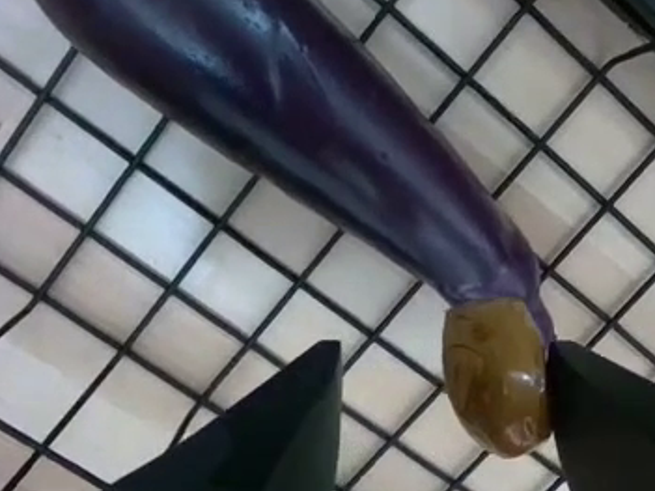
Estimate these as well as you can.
the spot at pixel (586, 307) camera depth (mm) ... 185
Distance (the spot at pixel (631, 6), the spot at pixel (99, 301)) (mm) ... 174
the spot at pixel (13, 90) distance from lens (mm) ... 176
Euclidean the spot at pixel (88, 223)–the spot at pixel (28, 456) (mm) ... 83
distance from camera to the spot at pixel (633, 34) (mm) ... 163
distance between the spot at pixel (13, 90) and the spot at pixel (586, 307) (mm) ... 177
estimated depth of the spot at pixel (99, 301) (mm) ... 191
the spot at pixel (88, 223) camera depth (mm) ... 184
